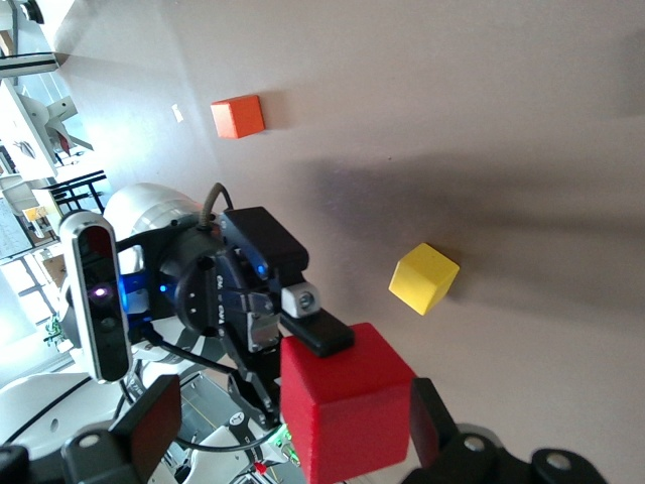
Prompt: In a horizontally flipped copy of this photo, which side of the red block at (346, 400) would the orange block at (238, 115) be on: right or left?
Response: right

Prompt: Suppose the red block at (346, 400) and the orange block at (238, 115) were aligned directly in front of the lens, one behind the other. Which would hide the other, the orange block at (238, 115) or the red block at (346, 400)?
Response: the red block

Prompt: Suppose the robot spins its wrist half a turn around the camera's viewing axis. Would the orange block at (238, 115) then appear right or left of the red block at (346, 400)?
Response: right

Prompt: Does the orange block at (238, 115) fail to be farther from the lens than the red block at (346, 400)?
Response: no

